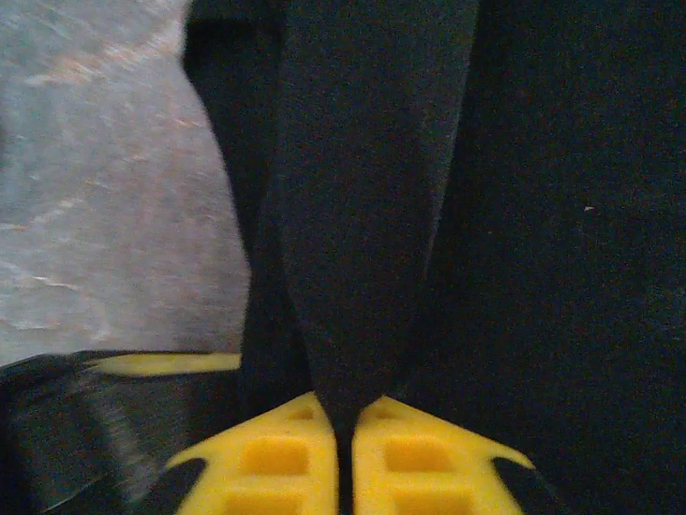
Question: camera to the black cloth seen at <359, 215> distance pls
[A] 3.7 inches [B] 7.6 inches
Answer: A

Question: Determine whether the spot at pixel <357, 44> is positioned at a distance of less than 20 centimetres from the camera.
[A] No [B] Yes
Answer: B

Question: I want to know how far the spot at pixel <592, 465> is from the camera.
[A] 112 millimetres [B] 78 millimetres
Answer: A

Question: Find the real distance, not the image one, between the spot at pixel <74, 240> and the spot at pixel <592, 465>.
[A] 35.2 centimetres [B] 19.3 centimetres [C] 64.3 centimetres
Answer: B

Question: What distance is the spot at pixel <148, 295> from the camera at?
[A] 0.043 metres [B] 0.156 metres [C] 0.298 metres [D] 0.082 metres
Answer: B

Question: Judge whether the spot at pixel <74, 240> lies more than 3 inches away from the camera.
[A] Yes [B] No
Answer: A

